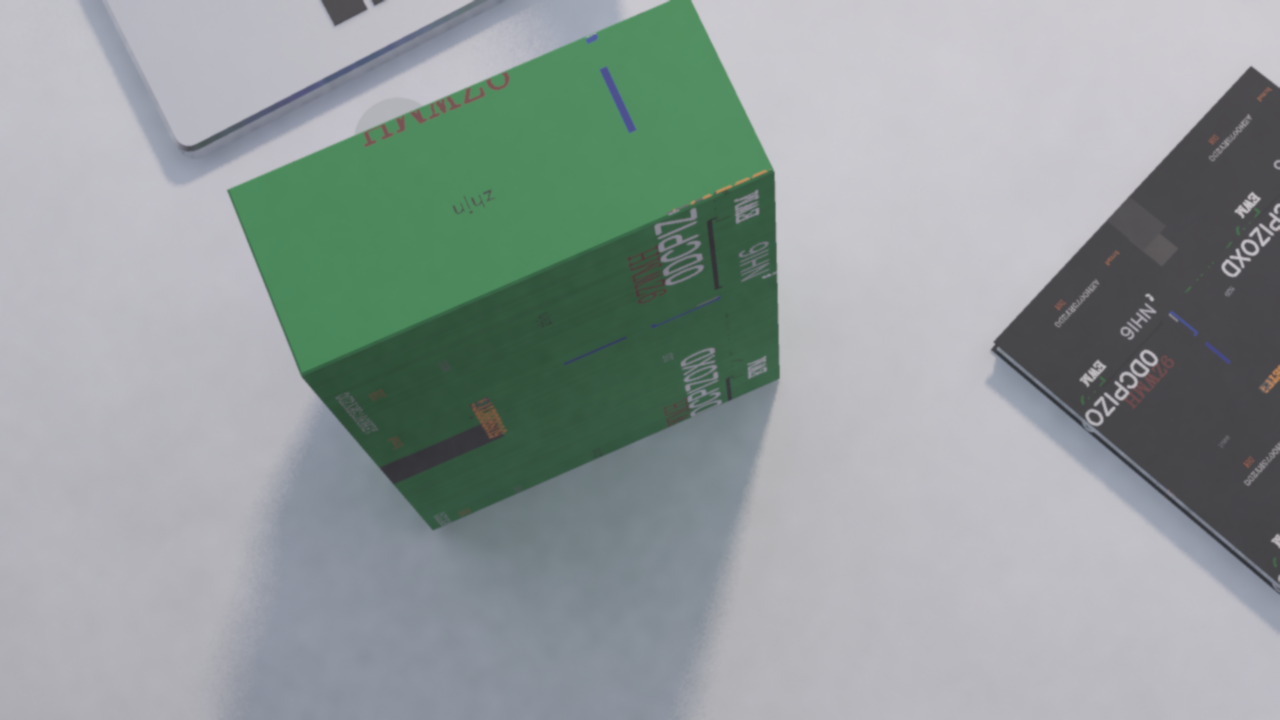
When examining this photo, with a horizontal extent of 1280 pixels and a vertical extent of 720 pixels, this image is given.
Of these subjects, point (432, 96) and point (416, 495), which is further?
point (432, 96)

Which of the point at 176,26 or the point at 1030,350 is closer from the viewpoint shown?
the point at 1030,350

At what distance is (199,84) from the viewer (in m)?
0.88

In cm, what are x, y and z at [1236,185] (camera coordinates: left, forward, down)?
(-24.1, 83.6, -7.1)

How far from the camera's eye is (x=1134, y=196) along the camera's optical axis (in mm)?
838

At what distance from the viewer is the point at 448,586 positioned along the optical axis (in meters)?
0.83

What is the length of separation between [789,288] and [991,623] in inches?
6.23

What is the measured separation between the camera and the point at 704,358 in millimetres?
767

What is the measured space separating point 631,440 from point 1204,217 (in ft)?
0.81

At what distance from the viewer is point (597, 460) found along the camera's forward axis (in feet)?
2.74

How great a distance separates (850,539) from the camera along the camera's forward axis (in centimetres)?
82.0

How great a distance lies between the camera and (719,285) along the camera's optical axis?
2.279 feet

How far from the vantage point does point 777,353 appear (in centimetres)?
80.2

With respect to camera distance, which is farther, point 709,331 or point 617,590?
point 617,590

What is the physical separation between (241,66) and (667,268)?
303 millimetres

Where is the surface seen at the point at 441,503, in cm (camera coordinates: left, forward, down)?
(7.7, 80.0, 5.5)

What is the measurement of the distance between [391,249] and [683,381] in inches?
7.62
